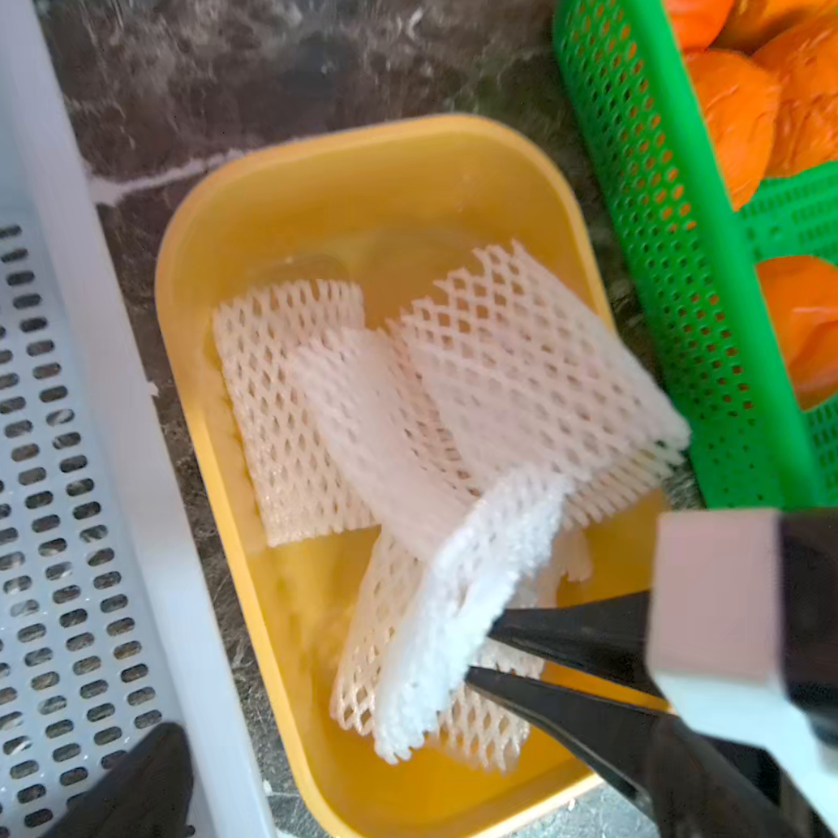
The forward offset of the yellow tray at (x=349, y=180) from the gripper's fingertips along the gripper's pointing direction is 176 mm.
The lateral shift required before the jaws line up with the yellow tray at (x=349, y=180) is 26 mm left.
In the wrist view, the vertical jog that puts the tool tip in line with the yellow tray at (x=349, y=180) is 76 mm up.
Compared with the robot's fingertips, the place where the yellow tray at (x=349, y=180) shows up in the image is higher.
